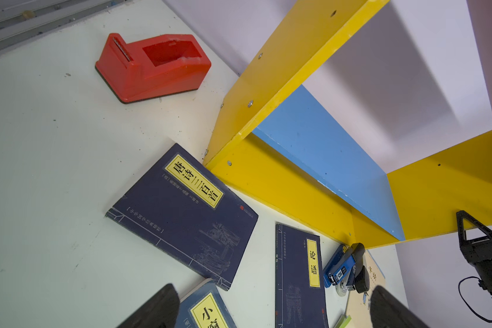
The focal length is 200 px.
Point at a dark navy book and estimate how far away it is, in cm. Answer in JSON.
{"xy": [179, 207], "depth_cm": 29.8}
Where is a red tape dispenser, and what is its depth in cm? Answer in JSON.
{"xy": [151, 77], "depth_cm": 29.2}
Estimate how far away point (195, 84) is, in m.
0.385
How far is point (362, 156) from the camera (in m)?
0.530
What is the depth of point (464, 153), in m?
0.491
